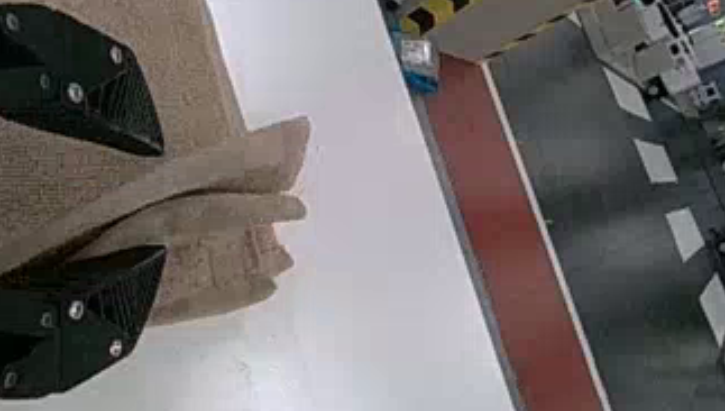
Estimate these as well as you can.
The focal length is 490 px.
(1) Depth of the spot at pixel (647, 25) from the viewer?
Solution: 682.1cm
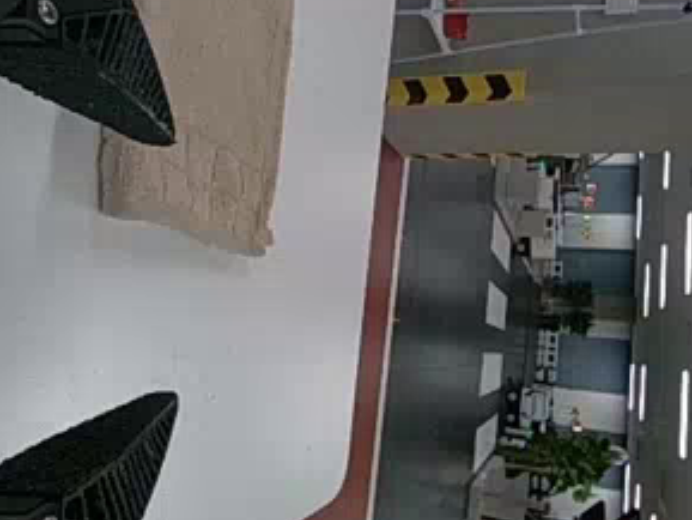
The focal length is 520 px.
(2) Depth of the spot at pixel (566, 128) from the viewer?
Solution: 248.7cm
